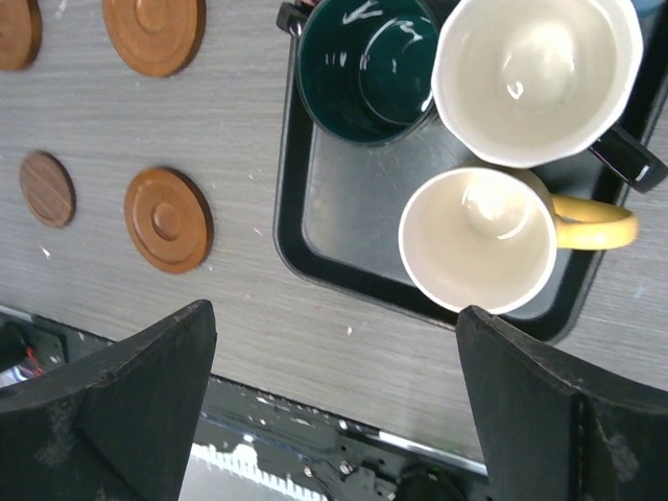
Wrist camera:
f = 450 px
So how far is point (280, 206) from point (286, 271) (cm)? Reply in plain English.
As the crow flies, point (280, 206) to point (286, 271) is 7.3 centimeters.

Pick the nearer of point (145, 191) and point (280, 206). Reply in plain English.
Checking point (145, 191) against point (280, 206), the one with less depth is point (280, 206).

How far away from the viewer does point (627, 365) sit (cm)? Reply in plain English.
Along the camera's viewing axis, point (627, 365) is 31.5 centimeters out.

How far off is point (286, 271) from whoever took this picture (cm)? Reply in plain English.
The distance from the camera to point (286, 271) is 42.3 centimeters.

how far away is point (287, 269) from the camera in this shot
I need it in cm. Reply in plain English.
From the lens, point (287, 269) is about 42.2 centimeters away.

